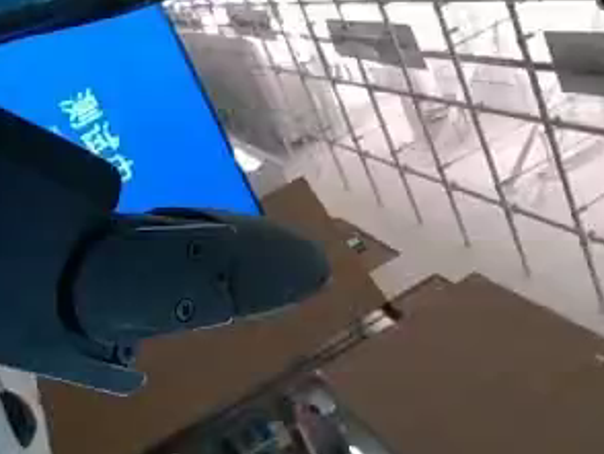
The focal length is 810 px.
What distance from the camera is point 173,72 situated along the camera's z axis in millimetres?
1114

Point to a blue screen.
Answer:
(107,111)

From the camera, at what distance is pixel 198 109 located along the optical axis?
1146 mm

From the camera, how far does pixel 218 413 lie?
3153 mm

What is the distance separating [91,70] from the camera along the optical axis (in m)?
1.053

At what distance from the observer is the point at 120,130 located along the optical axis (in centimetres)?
109.4
